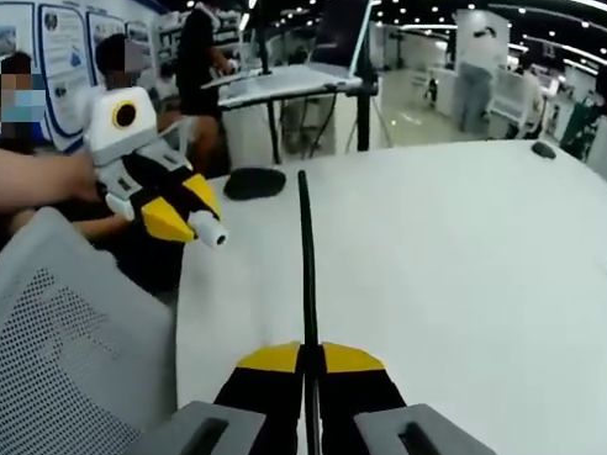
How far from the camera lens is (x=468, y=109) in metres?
2.628

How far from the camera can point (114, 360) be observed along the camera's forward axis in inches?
5.86

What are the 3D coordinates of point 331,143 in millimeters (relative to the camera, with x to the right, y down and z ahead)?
(221, -661, 1983)

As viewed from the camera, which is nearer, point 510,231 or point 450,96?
point 510,231

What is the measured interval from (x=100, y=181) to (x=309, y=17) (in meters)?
5.450

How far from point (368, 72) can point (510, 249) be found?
476 mm

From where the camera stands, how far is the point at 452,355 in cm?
18.0

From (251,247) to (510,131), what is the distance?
3.198 meters

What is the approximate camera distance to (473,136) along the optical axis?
2.748m

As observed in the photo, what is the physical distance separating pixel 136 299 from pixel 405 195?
382 mm

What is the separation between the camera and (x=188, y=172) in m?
0.220

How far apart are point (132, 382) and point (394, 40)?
19.702ft

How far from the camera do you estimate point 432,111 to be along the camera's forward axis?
366.9cm

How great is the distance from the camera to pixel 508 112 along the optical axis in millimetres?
1913

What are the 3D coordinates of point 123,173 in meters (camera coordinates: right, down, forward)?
(-0.166, -0.049, 0.197)

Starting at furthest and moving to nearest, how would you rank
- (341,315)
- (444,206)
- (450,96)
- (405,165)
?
(450,96) > (405,165) > (444,206) > (341,315)

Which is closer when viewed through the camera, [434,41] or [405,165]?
[405,165]

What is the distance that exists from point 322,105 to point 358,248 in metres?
1.956

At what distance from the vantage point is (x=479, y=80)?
227.4 centimetres

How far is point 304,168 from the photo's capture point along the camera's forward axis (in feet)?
1.565

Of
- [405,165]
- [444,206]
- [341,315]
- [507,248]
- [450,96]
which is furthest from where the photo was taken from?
[450,96]

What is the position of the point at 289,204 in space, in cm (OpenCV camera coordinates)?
(-2.1, -3.4, 38.4)

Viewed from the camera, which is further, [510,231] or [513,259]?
[510,231]
